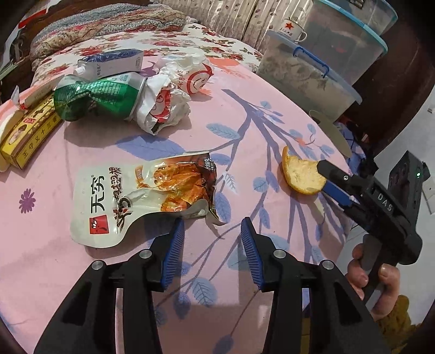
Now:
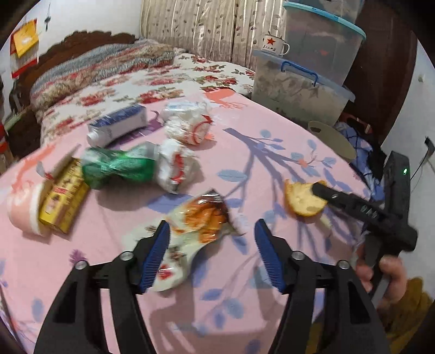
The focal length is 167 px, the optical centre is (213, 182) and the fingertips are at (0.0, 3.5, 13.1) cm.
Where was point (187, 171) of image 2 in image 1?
[173, 111]
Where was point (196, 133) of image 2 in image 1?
[192, 81]
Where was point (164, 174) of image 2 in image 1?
[145, 109]
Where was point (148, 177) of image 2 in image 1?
[125, 108]
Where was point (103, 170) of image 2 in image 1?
[76, 92]
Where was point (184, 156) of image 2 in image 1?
[174, 93]
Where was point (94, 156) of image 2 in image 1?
[71, 79]
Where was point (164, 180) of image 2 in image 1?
[144, 116]
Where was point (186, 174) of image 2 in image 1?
[172, 115]
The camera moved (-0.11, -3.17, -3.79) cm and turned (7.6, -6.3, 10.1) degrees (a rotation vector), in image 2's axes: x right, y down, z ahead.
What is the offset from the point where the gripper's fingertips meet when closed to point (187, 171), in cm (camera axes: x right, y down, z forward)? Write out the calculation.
Same point in image 1: (173, 111)
Lens distortion: too large to triangulate
Depth ≈ 21.5 cm
Right of the camera = (x − centre x) × depth ÷ focal length = (187 − 213) × 21.5 ÷ 167 = -3.3 cm
Down from the camera = (y − centre y) × depth ÷ focal length = (171 − 182) × 21.5 ÷ 167 = -1.4 cm
From the fingertips = (right, down, depth) − fingertips = (-3.3, -1.4, 21.5) − (0.0, 3.5, 13.1) = (-3.3, -4.9, 8.4) cm
Between the fingers? no
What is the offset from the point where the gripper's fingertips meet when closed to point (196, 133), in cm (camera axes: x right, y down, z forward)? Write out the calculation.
Same point in image 1: (192, 81)
Lens distortion: too large to triangulate
Depth ≈ 27.1 cm
Right of the camera ≈ -2.8 cm
Down from the camera ≈ -8.3 cm
From the fingertips = (right, down, depth) − fingertips = (-2.8, -8.3, 27.1) − (0.0, 3.5, 13.1) = (-2.8, -11.8, 14.0) cm
Between the fingers? no
